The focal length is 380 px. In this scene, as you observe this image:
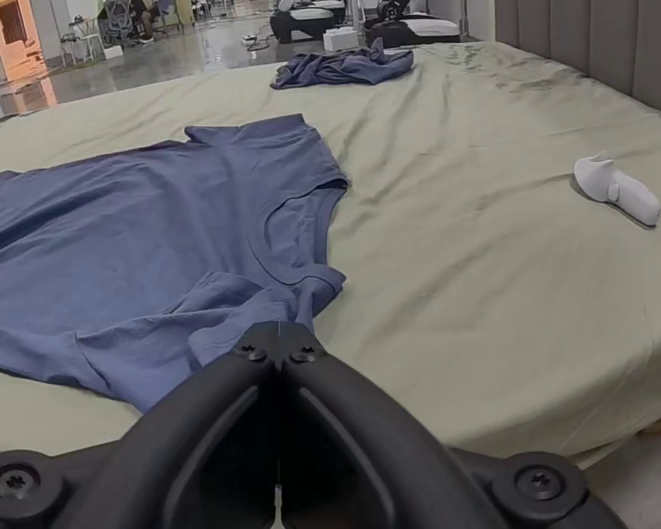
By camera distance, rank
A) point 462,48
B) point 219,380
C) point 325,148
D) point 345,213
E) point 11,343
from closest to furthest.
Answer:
point 219,380 < point 11,343 < point 345,213 < point 325,148 < point 462,48

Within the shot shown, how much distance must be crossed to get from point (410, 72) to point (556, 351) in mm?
791

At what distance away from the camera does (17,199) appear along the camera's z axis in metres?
0.476

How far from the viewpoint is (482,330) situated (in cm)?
29.2

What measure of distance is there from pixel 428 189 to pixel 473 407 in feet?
0.910

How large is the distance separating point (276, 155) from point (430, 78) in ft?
1.593

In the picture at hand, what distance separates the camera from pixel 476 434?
230 mm

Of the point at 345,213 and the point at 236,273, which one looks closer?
the point at 236,273

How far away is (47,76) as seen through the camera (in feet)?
15.032

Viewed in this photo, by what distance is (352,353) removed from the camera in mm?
287

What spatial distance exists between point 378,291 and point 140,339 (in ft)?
0.671

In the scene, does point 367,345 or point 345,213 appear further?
point 345,213

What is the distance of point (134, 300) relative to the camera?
326mm

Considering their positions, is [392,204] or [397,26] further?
[397,26]

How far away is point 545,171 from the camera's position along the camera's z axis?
17.94 inches

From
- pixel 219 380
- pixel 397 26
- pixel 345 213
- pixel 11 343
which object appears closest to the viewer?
pixel 219 380

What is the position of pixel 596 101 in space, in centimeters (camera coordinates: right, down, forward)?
(57.0, -29.4, 62.8)

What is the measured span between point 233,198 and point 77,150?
1.479 feet

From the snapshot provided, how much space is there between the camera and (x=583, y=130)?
53.8 centimetres

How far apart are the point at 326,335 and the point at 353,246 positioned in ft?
0.365

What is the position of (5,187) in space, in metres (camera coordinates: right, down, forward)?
(-0.592, -0.107, 0.517)

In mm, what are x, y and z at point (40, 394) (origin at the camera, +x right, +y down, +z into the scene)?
(-228, 123, 247)

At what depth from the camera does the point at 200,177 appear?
48.8cm
